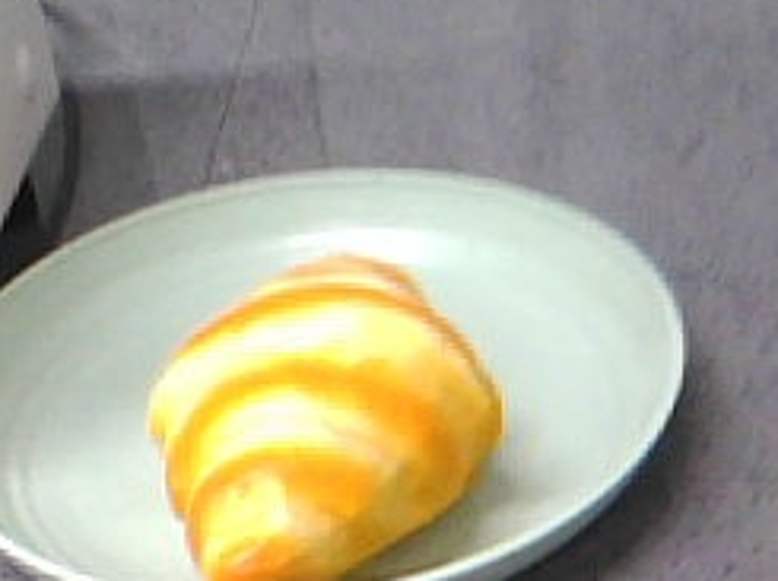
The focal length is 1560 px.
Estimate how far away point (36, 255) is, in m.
0.53
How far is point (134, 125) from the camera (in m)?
0.59
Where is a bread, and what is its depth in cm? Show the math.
Position in the image: (325, 417)
Opposite edges: (174, 512), (459, 331)
Size in pixels = sqrt((459 - 174)^2 + (512 - 331)^2) = 338 px
Physical size: about 7.7 cm
Depth = focal length * physical size / size in pixels = 1560 * 7.7 / 338 = 35.5 cm
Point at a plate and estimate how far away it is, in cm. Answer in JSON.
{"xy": [42, 449], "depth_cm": 42.7}
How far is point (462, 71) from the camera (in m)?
0.58
